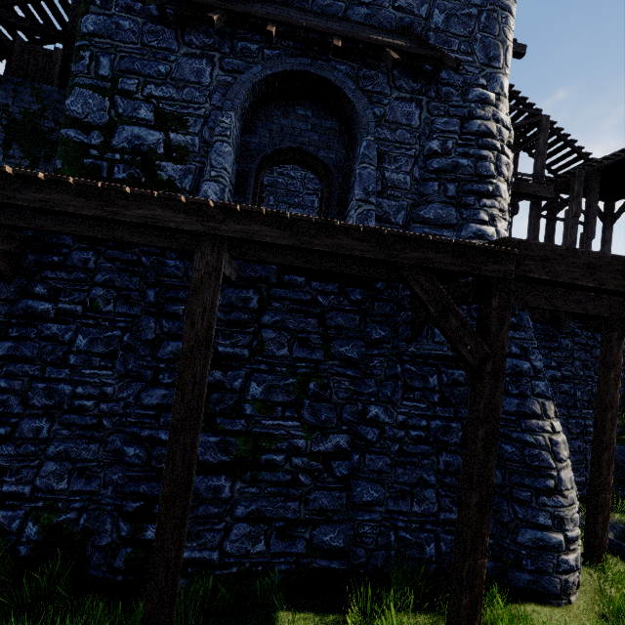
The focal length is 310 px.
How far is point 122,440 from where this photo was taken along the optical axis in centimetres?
548

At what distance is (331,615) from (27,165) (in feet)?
39.3

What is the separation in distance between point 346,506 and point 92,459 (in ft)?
15.0

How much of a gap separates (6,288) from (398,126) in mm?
8498

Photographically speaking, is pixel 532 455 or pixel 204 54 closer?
pixel 532 455

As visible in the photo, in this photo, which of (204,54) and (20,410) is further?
(204,54)

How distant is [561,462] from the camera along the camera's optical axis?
596cm

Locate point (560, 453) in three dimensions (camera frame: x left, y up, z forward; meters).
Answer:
(-4.73, -2.70, 5.97)

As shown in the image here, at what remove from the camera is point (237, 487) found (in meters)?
5.53

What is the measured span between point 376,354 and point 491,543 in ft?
13.4

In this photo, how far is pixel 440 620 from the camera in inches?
196

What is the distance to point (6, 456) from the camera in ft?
16.9

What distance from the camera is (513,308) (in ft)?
22.1

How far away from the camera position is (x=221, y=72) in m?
6.77

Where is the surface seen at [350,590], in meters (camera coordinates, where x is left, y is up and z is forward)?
(-0.66, -4.84, 5.45)

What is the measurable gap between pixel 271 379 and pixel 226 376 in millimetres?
868

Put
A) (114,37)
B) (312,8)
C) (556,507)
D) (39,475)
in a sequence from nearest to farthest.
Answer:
(39,475) < (556,507) < (114,37) < (312,8)

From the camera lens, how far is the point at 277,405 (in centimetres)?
604

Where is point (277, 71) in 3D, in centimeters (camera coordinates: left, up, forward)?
(76, 527, 684)

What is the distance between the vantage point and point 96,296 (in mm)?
5883

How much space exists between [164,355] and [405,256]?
15.1 ft

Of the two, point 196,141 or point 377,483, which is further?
point 196,141

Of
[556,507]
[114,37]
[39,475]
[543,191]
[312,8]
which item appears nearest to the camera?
[39,475]
